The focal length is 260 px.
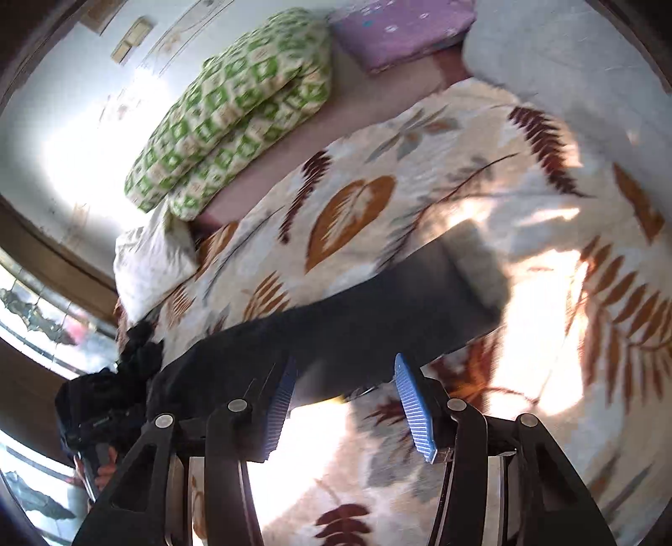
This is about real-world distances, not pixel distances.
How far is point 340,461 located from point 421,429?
15.8 cm

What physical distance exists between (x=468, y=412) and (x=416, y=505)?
137 mm

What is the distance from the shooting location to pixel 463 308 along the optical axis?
19.4 centimetres

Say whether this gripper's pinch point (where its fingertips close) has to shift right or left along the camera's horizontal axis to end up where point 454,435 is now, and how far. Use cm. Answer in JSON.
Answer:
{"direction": "right", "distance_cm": 3.4}

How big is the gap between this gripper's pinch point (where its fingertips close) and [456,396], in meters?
0.103

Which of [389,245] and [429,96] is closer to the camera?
[389,245]

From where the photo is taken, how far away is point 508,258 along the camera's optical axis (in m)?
0.190

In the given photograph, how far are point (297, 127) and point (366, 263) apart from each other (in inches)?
13.68

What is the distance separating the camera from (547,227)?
17.6 centimetres

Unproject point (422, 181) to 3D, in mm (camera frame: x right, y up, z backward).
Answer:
(99, 133, -291)

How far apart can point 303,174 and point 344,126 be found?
0.129 m

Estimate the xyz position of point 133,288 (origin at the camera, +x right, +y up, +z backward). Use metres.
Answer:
(-0.604, 0.000, -0.568)

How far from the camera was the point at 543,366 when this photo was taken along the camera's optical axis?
5.42 inches

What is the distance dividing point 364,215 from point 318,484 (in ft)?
1.016

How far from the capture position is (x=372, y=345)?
224 millimetres

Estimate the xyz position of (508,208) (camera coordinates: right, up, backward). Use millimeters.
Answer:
(163, 78, -207)

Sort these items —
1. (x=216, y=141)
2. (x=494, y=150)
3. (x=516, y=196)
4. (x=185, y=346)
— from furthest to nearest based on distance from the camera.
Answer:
(x=185, y=346)
(x=216, y=141)
(x=494, y=150)
(x=516, y=196)

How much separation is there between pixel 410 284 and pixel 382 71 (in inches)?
16.58

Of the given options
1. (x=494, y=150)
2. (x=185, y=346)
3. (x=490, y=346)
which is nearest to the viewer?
(x=490, y=346)

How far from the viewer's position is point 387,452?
0.568 feet

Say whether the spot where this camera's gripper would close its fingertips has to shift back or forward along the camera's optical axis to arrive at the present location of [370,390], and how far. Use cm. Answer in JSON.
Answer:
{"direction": "forward", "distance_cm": 8.1}

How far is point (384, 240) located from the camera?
284 millimetres

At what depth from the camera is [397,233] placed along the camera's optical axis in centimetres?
27.8

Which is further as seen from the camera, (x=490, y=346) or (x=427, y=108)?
(x=427, y=108)

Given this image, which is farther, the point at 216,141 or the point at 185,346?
the point at 185,346

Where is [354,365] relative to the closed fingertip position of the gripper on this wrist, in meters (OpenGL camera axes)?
(0.010, -0.032, -0.095)

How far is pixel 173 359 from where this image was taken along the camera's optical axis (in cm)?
45.4
